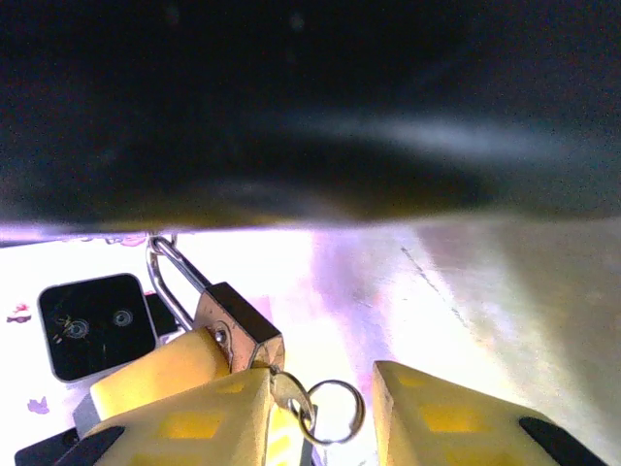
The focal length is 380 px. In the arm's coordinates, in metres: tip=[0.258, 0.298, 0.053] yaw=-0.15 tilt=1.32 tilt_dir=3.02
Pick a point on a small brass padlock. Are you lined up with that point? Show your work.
Small brass padlock: pixel (238, 326)
Going straight down, the gripper lands at: (471, 346)
Gap right in the image ≈ -0.009 m
Gap up in the image ≈ 0.014 m
Image right, in the arm's axes = (cos(yaw), sin(yaw)) = (cos(-0.15), sin(-0.15)) = (0.989, -0.149)
Image up, in the arm's axes = (-sin(yaw), cos(yaw)) = (0.149, 0.989)
Move = gap right × image right + gap up × image up = -0.009 × (0.989, -0.149) + 0.014 × (0.149, 0.989) = (-0.007, 0.015) m
Target = tip + move = (0.258, 0.298) + (-0.007, 0.015) = (0.251, 0.313) m
Distance to move = √((-0.007)² + 0.015²) = 0.017 m
Lined up (within 0.02 m)? 0.017 < 0.02, so yes
